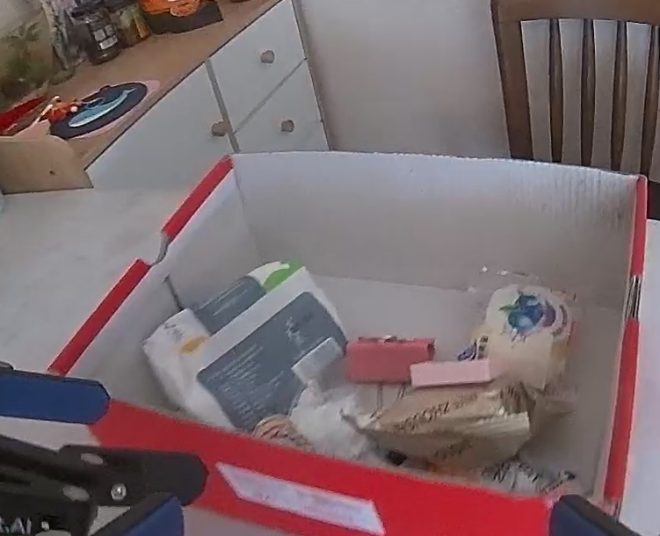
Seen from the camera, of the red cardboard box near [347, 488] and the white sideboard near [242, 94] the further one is the white sideboard.
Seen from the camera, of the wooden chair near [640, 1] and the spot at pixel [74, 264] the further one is the wooden chair near [640, 1].
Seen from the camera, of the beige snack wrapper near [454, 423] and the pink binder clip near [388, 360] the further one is the pink binder clip.
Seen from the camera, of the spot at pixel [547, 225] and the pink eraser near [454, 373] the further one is the spot at pixel [547, 225].
